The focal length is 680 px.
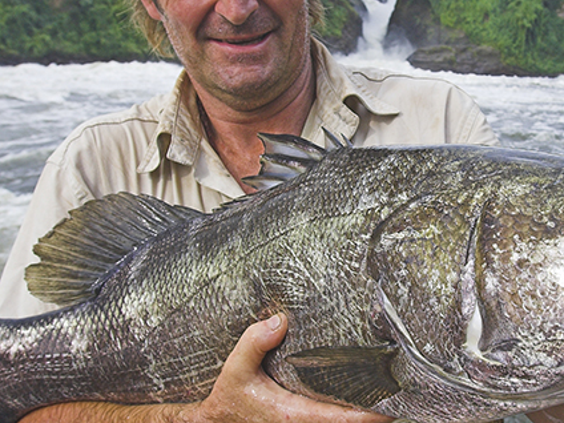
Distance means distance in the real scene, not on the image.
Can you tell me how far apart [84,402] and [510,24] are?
5862 cm

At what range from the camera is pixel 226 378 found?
1662 mm

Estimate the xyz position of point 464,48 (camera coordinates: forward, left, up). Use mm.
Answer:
(53980, -15067, 13462)

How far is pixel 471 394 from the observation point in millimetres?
1368

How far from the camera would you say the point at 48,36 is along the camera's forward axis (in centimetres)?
4618

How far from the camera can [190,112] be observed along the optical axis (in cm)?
243

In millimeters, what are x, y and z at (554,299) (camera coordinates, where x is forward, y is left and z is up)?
(1220, -516, -169)

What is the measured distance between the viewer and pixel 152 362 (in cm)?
185

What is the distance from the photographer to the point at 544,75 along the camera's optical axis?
5054 cm

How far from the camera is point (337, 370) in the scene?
1.50 metres

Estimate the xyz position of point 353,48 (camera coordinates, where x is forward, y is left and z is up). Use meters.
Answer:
(51.73, -5.58, 12.48)

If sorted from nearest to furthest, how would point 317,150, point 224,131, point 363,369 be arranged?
1. point 363,369
2. point 317,150
3. point 224,131

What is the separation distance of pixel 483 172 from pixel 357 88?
100 cm

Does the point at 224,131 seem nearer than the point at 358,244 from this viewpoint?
No

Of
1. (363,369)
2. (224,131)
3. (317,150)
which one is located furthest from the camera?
(224,131)

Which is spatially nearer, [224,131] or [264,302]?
[264,302]

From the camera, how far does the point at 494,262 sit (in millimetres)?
1320

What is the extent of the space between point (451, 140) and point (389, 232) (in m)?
1.00

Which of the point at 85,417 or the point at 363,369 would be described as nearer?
the point at 363,369

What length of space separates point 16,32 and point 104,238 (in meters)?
46.5

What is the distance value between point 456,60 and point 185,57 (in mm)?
53432

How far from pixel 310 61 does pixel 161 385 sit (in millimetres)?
1255

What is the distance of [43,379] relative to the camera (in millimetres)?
1997
